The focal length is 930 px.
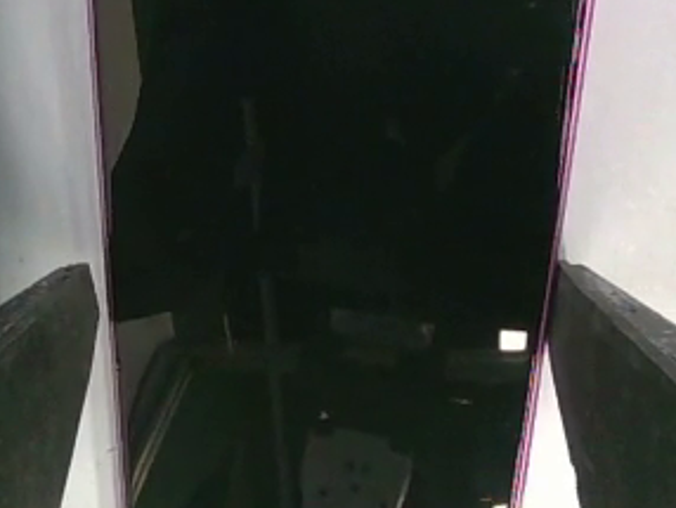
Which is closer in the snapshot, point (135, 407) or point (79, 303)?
point (79, 303)

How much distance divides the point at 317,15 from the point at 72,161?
0.164 feet

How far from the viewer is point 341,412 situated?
16.4 cm

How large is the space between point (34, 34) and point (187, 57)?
0.027 metres

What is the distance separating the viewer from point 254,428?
166 mm

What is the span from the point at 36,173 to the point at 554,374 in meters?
0.092

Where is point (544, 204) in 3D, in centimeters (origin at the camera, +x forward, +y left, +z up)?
(14.4, -3.2, 0.8)

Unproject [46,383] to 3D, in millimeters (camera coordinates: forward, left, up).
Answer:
(127, 40, -17)

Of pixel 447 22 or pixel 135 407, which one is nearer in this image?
pixel 447 22

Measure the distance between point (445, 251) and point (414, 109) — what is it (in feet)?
0.080

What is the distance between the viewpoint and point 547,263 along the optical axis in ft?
0.488

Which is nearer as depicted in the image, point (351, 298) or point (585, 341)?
point (585, 341)

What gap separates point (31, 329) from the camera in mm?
121

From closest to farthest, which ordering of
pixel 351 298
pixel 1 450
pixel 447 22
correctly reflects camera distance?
pixel 1 450 → pixel 447 22 → pixel 351 298

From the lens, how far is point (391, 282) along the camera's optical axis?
0.497ft

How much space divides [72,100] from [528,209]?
0.246 ft

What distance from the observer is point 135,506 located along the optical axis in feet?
0.580

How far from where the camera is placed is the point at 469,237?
147 millimetres

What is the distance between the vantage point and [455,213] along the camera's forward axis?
0.145 metres

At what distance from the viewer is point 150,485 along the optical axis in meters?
0.174

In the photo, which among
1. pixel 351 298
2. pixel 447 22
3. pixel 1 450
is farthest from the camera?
pixel 351 298

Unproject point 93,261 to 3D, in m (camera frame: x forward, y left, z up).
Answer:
(0.160, 0.042, -0.001)

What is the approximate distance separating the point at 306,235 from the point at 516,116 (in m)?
0.038
